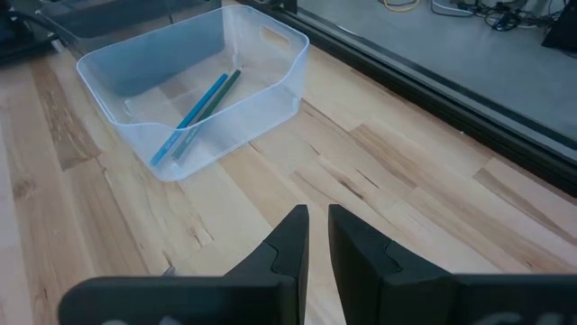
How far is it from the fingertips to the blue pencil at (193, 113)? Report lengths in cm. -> 26.3 centimeters.
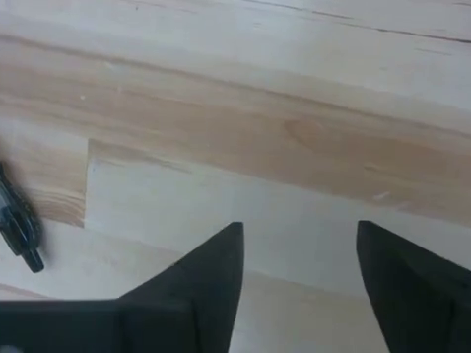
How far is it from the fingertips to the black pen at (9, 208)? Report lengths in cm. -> 13.5 centimeters.
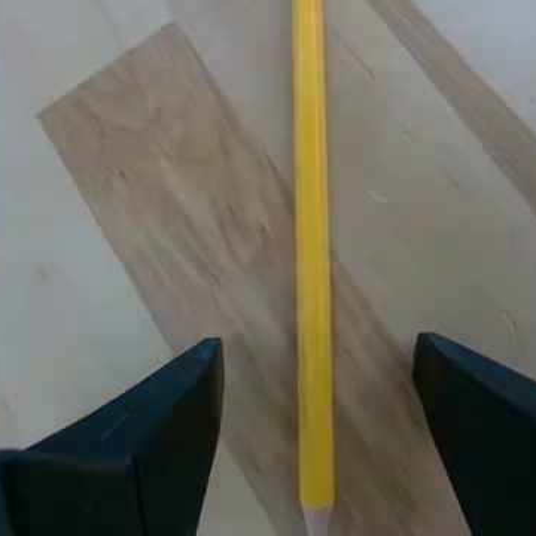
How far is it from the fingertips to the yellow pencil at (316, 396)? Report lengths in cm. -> 0.9 centimeters.
